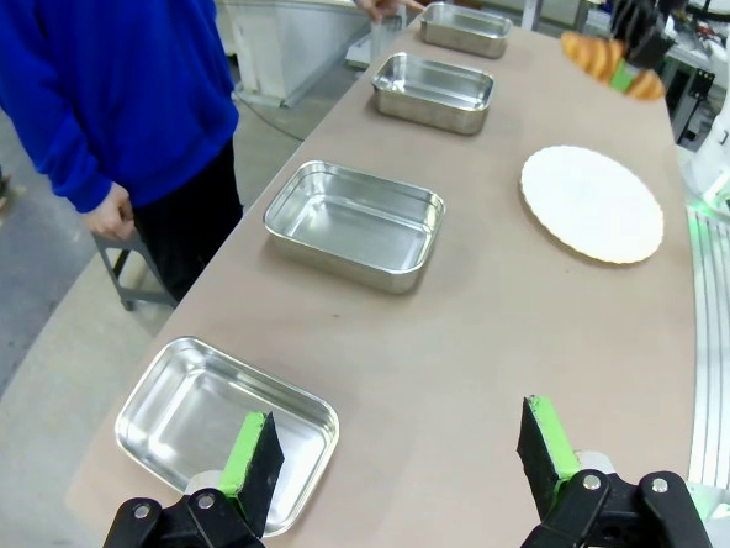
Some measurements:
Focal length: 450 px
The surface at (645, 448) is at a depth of 38.2 cm.
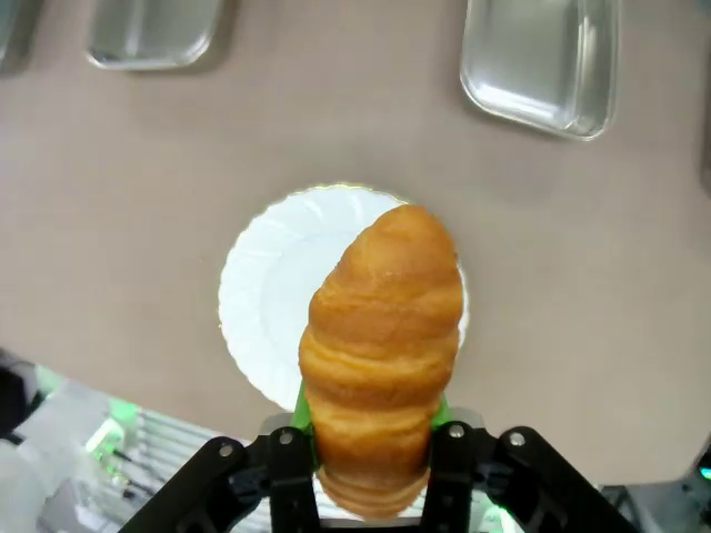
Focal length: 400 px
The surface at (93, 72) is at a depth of 31.3 cm.
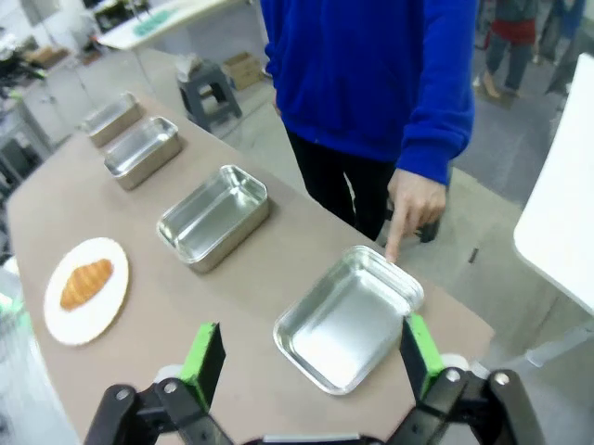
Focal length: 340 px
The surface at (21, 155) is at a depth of 192.7 cm.
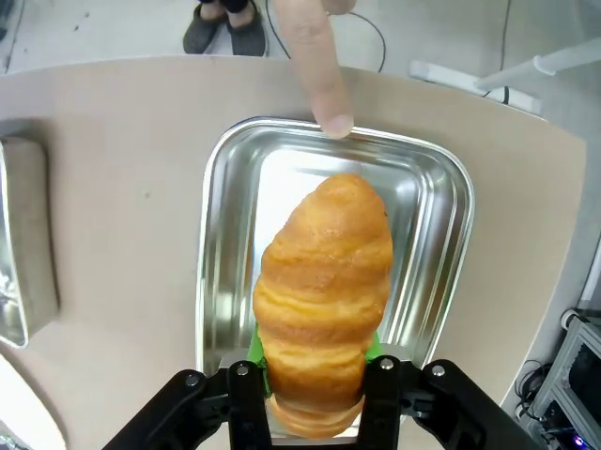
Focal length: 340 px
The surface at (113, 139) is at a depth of 21.3 cm.
